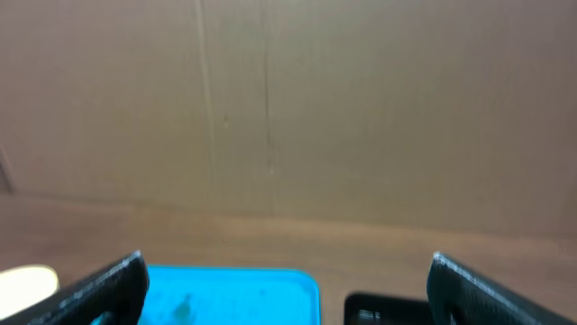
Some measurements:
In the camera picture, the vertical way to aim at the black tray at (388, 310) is down.
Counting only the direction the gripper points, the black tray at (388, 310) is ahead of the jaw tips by twenty-three centimetres.
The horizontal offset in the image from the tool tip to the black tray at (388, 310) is fifteen centimetres right.
